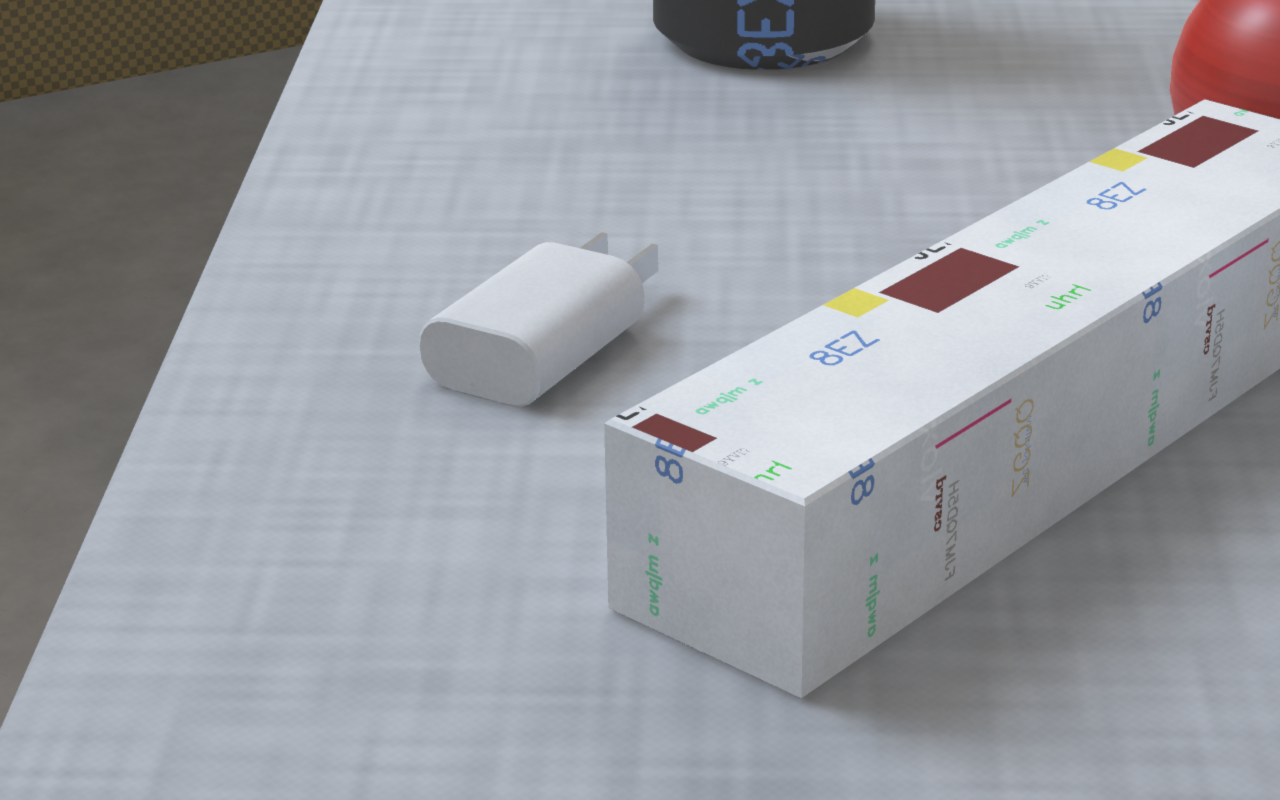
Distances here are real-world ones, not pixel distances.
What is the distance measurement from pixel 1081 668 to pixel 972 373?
2.13 inches

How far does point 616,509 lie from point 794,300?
5.27 inches

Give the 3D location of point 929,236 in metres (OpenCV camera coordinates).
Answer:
(0.066, -0.037, 0.606)

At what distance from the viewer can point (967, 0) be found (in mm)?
747

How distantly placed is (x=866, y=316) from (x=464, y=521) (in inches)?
3.30

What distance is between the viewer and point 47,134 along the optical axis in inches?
116.05

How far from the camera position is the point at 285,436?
0.525 m

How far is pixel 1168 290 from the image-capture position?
495 millimetres

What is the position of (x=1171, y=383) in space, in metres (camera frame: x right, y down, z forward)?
(0.102, -0.003, 0.508)

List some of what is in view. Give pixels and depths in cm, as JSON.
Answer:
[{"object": "plug", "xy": [536, 320], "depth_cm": 53.3}]

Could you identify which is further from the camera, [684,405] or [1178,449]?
[1178,449]

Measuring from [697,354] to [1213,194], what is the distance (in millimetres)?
110

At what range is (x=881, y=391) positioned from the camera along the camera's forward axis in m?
0.456

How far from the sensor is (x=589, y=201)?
0.626 m

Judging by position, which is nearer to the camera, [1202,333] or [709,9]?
[1202,333]

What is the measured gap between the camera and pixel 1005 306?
1.591ft

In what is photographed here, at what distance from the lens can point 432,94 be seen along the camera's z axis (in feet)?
2.259

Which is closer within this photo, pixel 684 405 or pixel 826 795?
pixel 826 795
